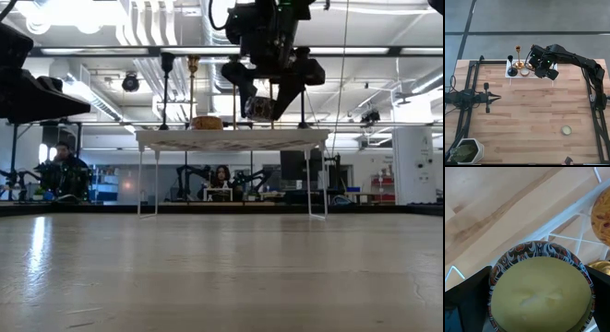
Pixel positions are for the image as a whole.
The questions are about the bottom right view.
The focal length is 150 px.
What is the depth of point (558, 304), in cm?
8.8
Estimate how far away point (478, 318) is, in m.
0.079
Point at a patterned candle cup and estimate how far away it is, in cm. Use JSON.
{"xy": [540, 288], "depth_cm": 8.5}
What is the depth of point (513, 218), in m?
0.273
